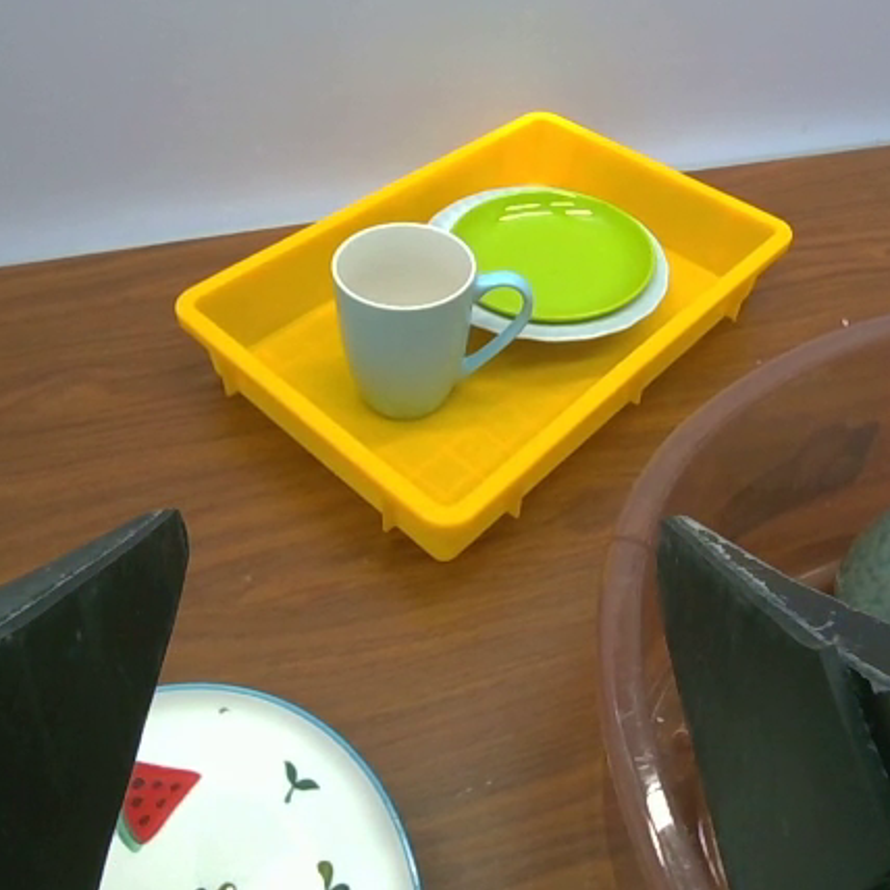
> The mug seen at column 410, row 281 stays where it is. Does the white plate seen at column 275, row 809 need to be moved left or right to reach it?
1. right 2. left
1
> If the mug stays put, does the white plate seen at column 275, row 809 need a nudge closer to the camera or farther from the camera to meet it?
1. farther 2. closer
1
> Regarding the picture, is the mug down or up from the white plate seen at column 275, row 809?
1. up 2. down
1
